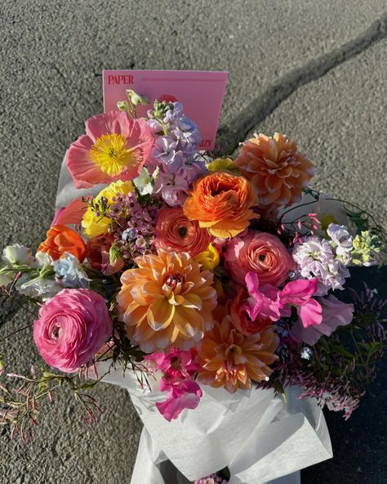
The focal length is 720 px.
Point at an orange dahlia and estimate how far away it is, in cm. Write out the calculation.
Location: (166, 301)
Opposite edges: (139, 345), (192, 259)
Size in the image = √((192 - 139)² + (345 - 259)²) = 101 px
Physical size ≈ 9.5 cm
Distance from the camera = focal length × physical size / size in the image = 720 × 9.5 / 101 = 67.7 cm
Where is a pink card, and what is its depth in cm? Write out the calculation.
Location: (173, 88)
Opposite edges: (103, 77), (220, 105)
Size in the image = √((220 - 103)² + (105 - 77)²) = 120 px
Physical size ≈ 13.4 cm
Distance from the camera = focal length × physical size / size in the image = 720 × 13.4 / 120 = 80.4 cm
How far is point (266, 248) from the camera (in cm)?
70.3
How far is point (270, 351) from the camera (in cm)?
74.0
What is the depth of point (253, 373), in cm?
73.2
